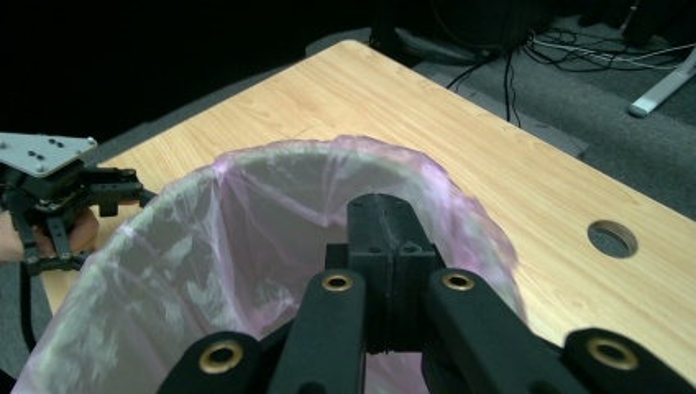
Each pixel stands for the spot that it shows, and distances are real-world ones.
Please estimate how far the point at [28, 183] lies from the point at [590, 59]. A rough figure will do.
About 2057 millimetres.
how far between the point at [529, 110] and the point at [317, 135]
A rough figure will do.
About 1282 millimetres.
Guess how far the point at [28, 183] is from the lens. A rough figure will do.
About 338 millimetres.
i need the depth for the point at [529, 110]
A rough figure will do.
About 1489 millimetres.
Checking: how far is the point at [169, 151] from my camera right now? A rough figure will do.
About 536 millimetres.
